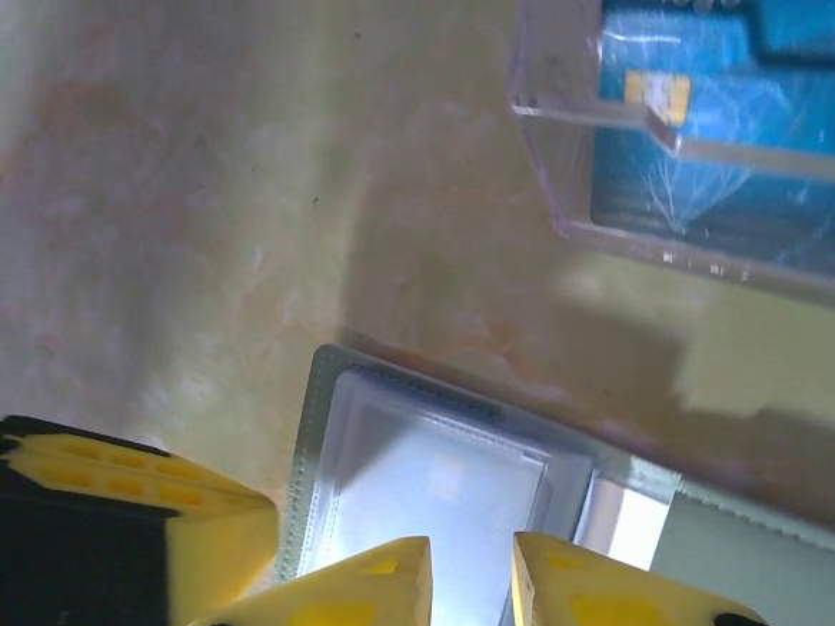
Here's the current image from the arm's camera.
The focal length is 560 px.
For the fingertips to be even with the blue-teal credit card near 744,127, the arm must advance 2.7cm.
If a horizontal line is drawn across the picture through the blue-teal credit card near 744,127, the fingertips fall below it.
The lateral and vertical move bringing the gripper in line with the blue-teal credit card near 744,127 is 4.4cm to the right and 6.6cm up.
